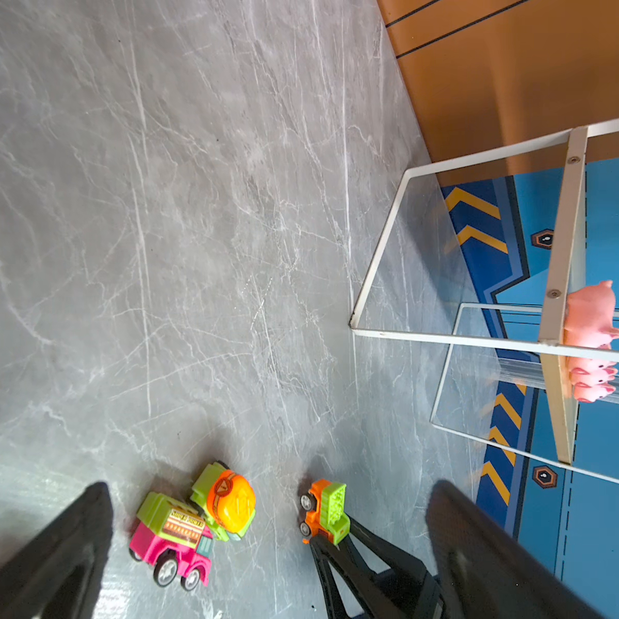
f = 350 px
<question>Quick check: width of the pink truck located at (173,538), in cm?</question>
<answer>About 5 centimetres across.</answer>
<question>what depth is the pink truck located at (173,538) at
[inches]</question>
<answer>7 inches from the camera.</answer>
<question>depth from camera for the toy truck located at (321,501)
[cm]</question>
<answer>28 centimetres from the camera.</answer>
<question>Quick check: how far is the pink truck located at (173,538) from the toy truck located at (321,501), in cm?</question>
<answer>It comes to 14 centimetres.</answer>
